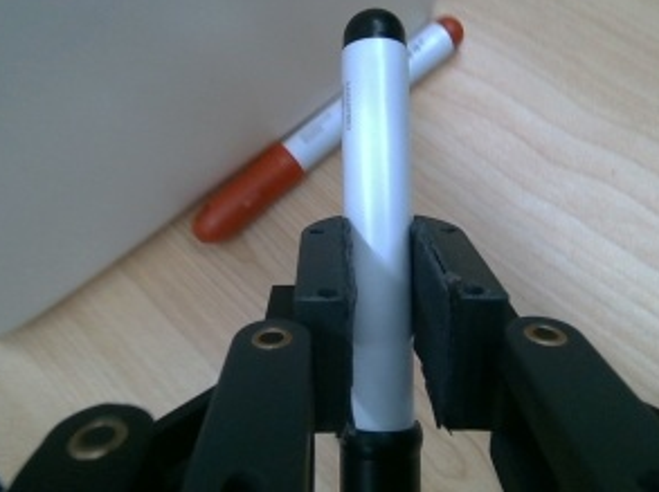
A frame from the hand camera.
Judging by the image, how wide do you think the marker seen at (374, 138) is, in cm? Approximately 1.3 cm
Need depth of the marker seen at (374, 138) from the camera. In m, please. Approximately 0.107 m
